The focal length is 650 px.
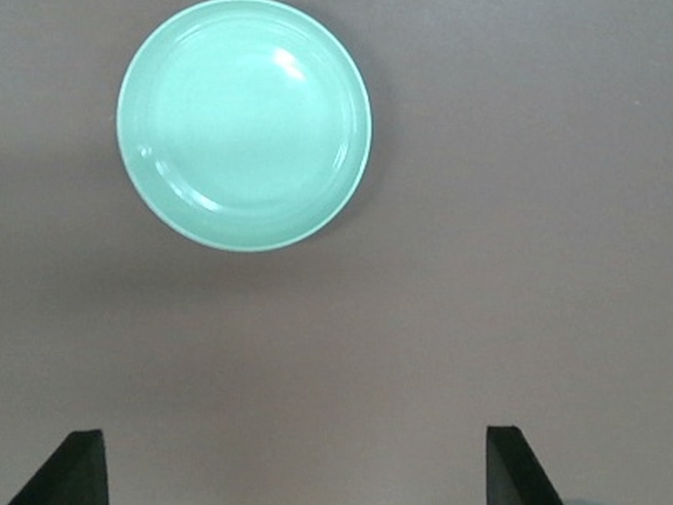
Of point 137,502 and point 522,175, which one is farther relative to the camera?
point 137,502

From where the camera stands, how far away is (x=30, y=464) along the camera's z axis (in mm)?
618

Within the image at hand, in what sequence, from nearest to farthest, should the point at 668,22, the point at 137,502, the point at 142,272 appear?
the point at 668,22 < the point at 142,272 < the point at 137,502

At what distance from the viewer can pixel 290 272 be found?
55.7cm

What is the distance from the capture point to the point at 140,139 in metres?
0.513

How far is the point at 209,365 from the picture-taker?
1.914ft

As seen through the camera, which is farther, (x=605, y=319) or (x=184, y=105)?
(x=605, y=319)

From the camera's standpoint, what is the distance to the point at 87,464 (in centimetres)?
14.1

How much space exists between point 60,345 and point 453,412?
35.7 centimetres

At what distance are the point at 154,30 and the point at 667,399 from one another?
0.543m

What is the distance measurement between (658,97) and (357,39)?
0.809 ft

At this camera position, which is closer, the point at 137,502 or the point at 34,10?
the point at 34,10

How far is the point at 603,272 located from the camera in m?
0.549

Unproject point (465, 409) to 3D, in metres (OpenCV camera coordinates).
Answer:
(0.116, 0.140, 0.589)

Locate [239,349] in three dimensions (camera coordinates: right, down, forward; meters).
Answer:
(-0.086, 0.085, 0.578)

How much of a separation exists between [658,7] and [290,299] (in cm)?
37.9

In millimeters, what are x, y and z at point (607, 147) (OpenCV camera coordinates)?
(221, -86, 519)

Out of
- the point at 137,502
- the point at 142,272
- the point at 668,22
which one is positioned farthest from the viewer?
the point at 137,502

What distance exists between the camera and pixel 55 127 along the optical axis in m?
0.526

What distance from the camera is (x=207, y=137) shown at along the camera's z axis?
520 millimetres

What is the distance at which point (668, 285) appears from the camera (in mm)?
551

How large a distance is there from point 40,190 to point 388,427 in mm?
368

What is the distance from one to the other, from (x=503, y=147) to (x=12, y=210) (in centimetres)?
41.7
